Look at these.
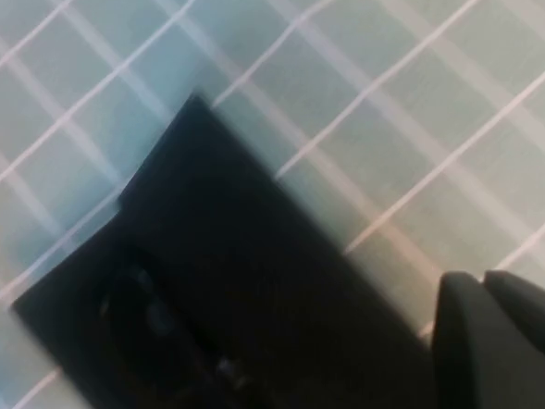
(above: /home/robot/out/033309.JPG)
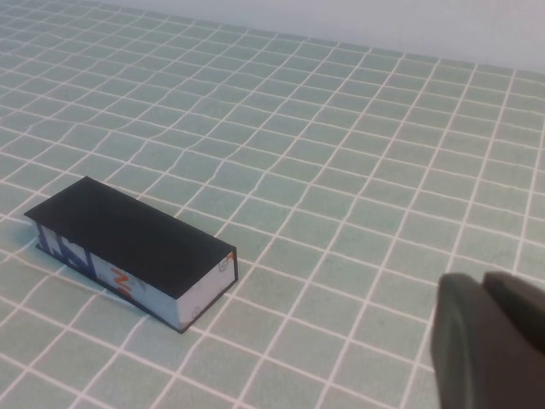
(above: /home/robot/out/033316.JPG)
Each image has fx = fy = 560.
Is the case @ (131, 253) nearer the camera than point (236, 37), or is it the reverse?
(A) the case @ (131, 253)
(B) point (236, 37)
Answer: A
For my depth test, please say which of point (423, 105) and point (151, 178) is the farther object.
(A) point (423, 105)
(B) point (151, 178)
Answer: A
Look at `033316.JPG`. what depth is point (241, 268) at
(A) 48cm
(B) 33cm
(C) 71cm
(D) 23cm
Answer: A
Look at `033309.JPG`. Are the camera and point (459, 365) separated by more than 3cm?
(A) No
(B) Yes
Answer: B
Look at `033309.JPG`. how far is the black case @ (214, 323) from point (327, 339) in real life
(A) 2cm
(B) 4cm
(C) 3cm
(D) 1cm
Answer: B
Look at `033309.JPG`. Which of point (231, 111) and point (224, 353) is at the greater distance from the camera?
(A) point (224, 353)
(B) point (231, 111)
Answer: B
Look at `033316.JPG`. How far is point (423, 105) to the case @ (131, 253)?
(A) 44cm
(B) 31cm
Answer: A
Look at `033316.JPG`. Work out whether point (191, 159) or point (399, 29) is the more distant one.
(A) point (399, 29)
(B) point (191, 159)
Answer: A
